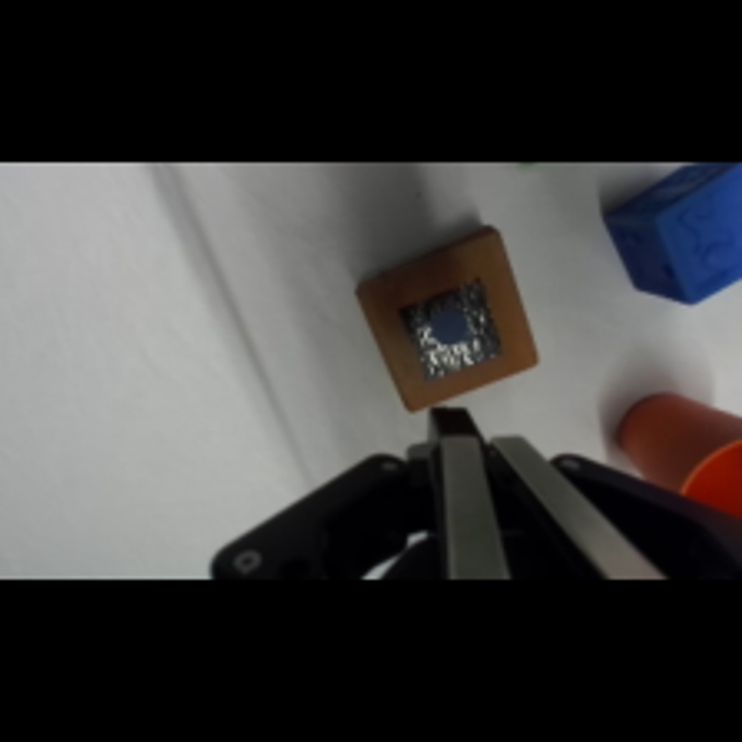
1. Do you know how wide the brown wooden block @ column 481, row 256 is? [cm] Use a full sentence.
The span of the brown wooden block @ column 481, row 256 from edge to edge is 8.9 cm.
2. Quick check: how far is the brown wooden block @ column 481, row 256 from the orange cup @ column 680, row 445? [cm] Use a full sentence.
The actual distance between the brown wooden block @ column 481, row 256 and the orange cup @ column 680, row 445 is close to 16.8 cm.
